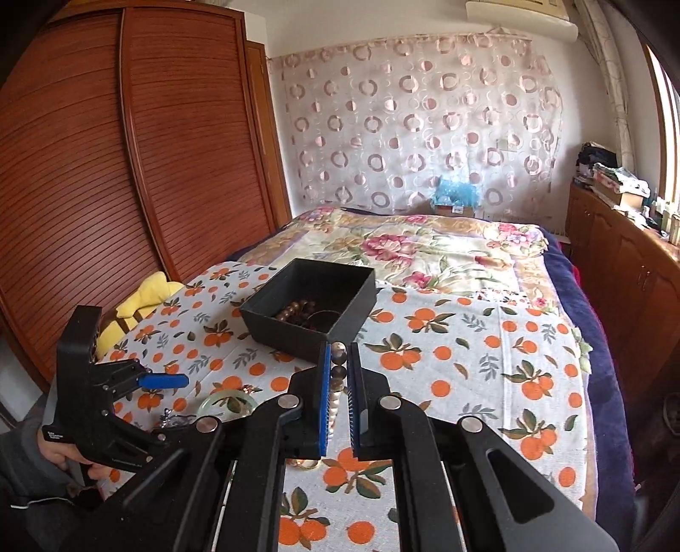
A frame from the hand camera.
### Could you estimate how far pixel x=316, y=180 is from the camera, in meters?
It's 2.21m away.

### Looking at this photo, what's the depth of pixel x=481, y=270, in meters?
Depth: 0.89m.

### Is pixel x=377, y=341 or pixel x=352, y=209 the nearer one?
The nearer one is pixel x=377, y=341.

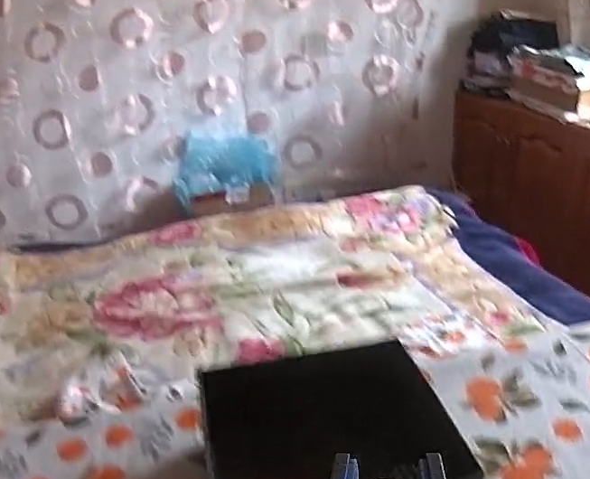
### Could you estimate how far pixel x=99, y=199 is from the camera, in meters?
It's 2.04m away.

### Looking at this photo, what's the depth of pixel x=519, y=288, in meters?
Depth: 1.10m.

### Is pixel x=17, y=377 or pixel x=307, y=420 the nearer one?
The nearer one is pixel x=307, y=420.

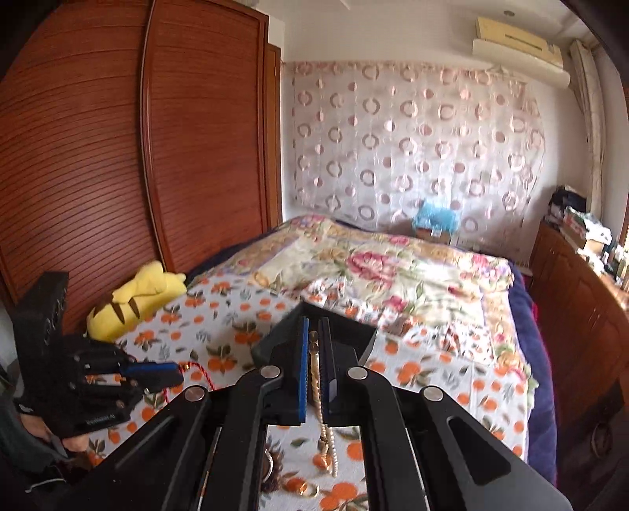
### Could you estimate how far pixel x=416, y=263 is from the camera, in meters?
It's 1.17m away.

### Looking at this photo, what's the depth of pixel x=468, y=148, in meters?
Depth: 1.45m.

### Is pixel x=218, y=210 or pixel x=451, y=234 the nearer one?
The nearer one is pixel x=218, y=210.

